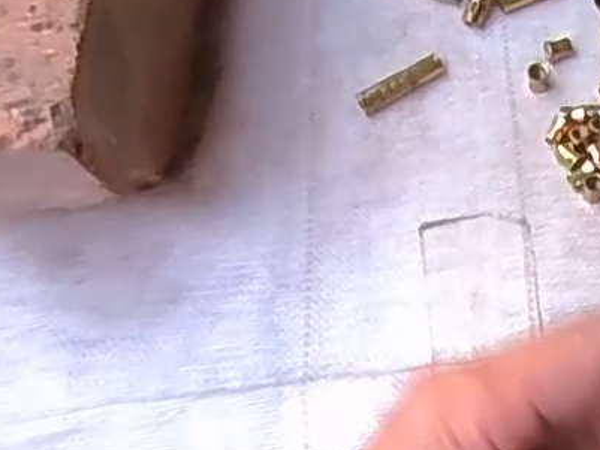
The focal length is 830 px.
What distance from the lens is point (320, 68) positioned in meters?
0.37

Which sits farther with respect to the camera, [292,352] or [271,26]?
[271,26]

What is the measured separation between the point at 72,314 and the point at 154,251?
0.04 m

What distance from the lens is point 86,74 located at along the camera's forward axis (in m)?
0.28

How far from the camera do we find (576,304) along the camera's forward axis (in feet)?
0.99

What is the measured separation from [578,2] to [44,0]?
8.37 inches

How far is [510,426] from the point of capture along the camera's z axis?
0.608 feet

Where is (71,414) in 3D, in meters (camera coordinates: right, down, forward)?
(-0.079, 0.069, 0.330)

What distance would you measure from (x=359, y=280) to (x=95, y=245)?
0.11 metres

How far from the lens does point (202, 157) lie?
1.198 ft

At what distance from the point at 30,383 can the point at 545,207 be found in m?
0.20

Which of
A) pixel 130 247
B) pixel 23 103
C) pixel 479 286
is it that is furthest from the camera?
pixel 130 247

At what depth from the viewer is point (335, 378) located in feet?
1.01

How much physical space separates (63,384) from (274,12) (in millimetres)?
180

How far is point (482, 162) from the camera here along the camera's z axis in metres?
0.34

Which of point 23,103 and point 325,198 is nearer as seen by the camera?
point 23,103

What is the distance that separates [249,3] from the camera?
392 mm

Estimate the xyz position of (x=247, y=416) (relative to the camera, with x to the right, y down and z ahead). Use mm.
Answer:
(-17, 68, 310)

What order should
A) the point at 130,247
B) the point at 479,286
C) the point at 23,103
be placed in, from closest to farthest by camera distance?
the point at 23,103, the point at 479,286, the point at 130,247

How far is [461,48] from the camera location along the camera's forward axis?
358 millimetres

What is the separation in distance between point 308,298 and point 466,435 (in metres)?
0.15

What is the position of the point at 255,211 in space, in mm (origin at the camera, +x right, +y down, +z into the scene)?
(-16, -5, 347)

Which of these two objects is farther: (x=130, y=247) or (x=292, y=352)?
(x=130, y=247)
